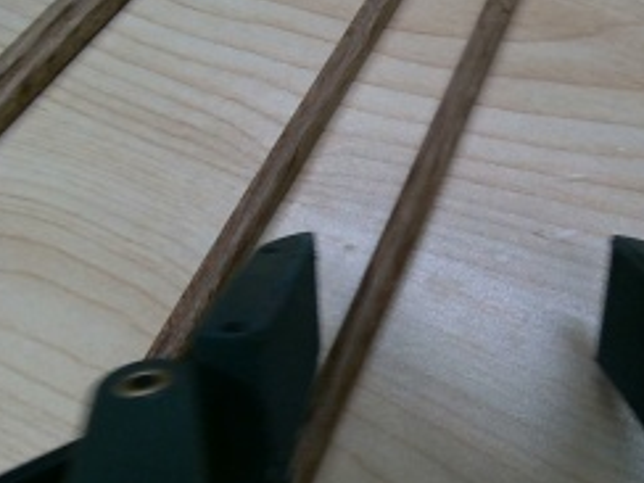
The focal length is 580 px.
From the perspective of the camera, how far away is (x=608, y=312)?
0.08 m

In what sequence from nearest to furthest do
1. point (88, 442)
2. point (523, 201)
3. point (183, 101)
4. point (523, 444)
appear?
point (88, 442), point (523, 444), point (523, 201), point (183, 101)

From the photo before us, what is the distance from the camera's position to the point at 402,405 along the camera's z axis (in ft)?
0.35

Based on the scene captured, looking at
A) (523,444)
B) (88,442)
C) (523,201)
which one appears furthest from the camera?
(523,201)

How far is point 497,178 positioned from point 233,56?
3.06 inches

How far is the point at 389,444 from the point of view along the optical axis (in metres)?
0.10

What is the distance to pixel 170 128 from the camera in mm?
149

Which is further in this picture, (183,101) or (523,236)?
(183,101)

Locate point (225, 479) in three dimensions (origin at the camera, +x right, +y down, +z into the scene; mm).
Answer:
(-12, 29, 73)

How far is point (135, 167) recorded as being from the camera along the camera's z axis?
0.473ft

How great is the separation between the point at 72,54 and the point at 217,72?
4.1 centimetres

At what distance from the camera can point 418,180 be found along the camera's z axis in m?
0.13

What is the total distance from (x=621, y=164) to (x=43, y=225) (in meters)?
0.13

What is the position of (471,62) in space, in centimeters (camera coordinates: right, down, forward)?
(3.8, -4.6, 14.3)

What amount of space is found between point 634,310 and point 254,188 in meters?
0.09

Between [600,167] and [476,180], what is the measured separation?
1.12 inches

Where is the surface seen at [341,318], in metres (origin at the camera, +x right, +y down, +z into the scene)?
(0.004, 0.015, 0.116)

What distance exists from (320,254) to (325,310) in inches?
0.51

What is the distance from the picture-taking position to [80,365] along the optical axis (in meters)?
0.12

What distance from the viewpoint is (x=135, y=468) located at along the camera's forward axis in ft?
0.18

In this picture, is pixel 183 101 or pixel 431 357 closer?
pixel 431 357

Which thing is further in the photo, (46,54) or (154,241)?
(46,54)

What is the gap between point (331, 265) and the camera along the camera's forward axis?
0.402 ft
